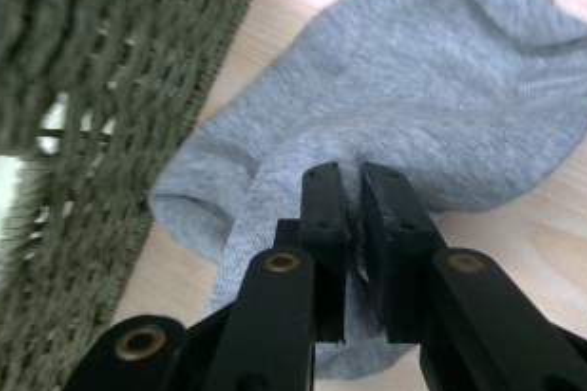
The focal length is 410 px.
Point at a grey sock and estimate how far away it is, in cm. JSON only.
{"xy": [445, 88], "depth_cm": 13.5}
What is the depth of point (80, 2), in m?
0.093
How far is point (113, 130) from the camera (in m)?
0.123
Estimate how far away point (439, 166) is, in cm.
11.6
